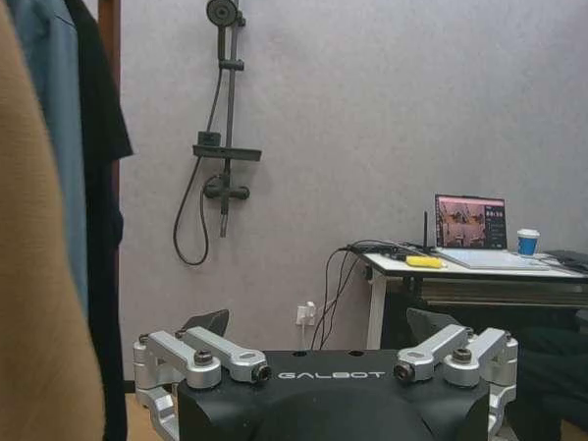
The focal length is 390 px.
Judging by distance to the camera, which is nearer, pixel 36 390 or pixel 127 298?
pixel 36 390

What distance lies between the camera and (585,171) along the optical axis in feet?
6.182

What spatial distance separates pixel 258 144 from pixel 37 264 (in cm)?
145.3

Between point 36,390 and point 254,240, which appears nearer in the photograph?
point 36,390

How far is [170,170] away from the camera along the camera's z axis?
166.8 cm

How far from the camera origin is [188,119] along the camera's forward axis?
1656mm

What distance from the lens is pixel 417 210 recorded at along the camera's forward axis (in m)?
1.811

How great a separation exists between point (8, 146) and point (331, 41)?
1.626 m

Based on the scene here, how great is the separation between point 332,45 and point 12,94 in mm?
1602

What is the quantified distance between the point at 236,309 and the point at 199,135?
2.571ft

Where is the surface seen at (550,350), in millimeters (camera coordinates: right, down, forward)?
(848, 429, 1249)

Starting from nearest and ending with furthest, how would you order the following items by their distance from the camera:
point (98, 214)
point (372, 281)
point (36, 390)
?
point (36, 390), point (98, 214), point (372, 281)

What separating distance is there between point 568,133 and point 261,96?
1.489m

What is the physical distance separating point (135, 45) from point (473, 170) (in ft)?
5.222

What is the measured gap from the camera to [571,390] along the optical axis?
106.6 cm

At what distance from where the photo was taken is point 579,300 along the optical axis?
143.4 centimetres

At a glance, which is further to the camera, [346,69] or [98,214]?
[346,69]

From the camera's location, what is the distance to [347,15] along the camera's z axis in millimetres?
1683

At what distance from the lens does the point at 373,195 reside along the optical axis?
1780 millimetres

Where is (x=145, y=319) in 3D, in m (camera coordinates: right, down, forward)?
(-0.660, 0.443, 1.719)

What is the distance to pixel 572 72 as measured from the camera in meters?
1.824

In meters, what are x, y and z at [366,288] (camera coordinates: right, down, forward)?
(0.339, 0.316, 1.791)

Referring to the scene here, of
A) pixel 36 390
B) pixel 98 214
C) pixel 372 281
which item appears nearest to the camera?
pixel 36 390
